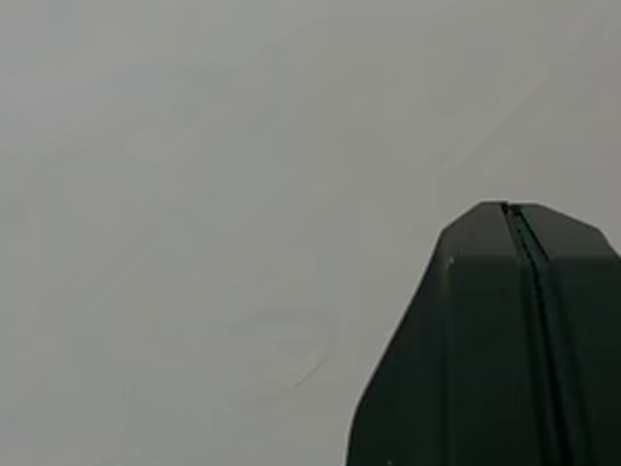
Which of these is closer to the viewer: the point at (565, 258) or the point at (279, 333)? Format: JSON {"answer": "point at (565, 258)"}
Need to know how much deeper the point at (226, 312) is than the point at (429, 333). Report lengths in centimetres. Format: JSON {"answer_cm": 14.6}
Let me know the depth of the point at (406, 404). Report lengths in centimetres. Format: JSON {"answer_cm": 6.6}
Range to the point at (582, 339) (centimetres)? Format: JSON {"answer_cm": 6.6}
